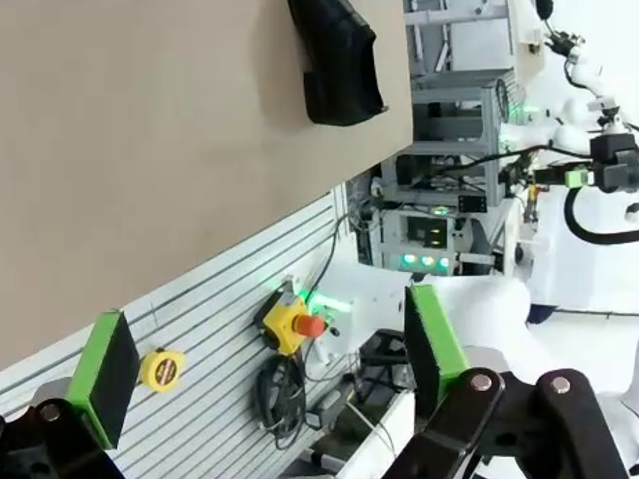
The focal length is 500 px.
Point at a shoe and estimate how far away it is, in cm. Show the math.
Location: (340, 86)
Opposite edges: (298, 30), (364, 19)
Span in pixels = √((364 − 298)² + (30 − 19)²) = 67 px
True span ≈ 8.7 cm
Distance from the camera = focal length × true span ÷ span in pixels = 500 × 8.7 ÷ 67 = 64.9 cm
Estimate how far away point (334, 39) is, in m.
0.610
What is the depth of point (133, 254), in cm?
45.7
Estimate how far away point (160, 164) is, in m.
0.481
